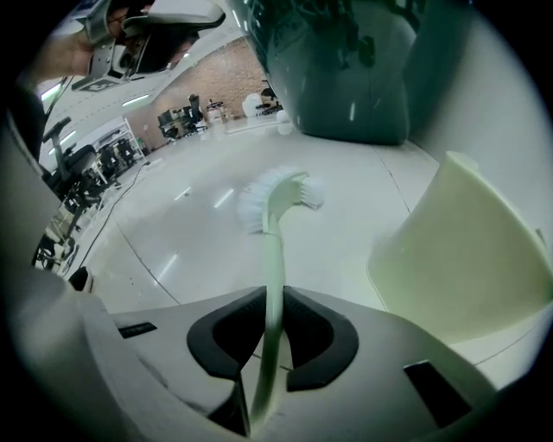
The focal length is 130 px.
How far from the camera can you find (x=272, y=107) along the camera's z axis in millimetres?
3045

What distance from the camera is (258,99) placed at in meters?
3.415

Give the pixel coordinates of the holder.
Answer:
(467, 251)

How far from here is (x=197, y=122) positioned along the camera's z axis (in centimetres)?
402.1

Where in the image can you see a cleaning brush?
(275, 208)

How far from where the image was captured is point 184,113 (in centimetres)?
419.3
